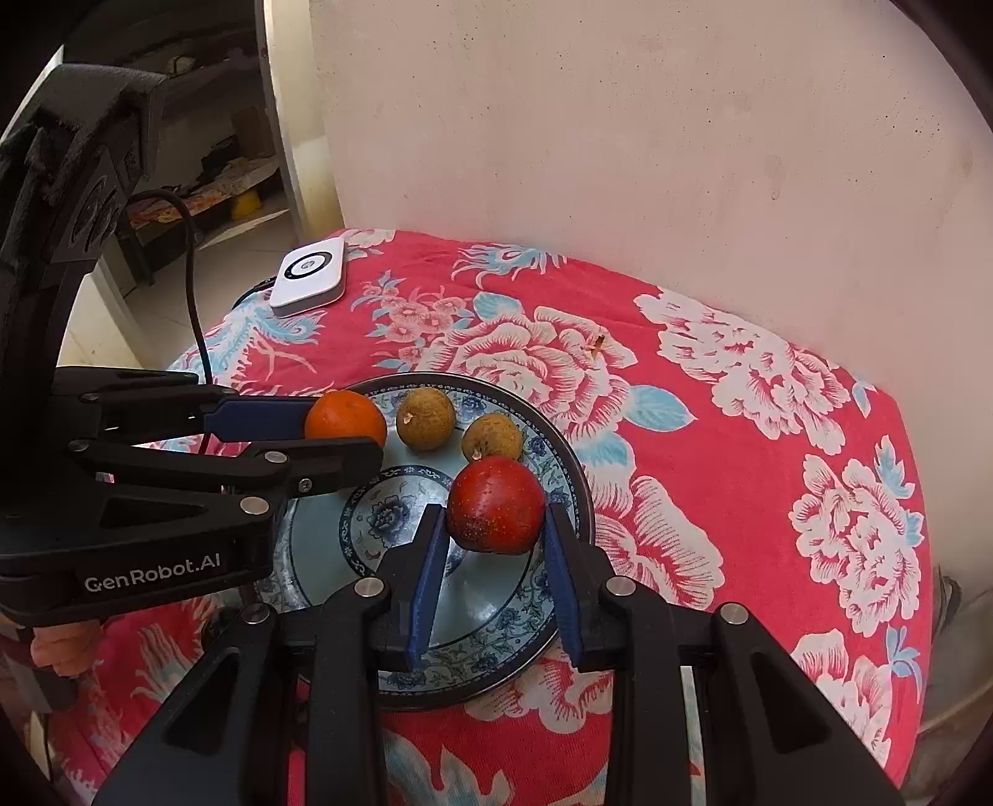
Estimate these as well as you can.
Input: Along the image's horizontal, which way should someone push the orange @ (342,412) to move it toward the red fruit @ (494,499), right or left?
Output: right
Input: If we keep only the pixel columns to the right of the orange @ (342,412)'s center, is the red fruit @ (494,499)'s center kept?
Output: yes
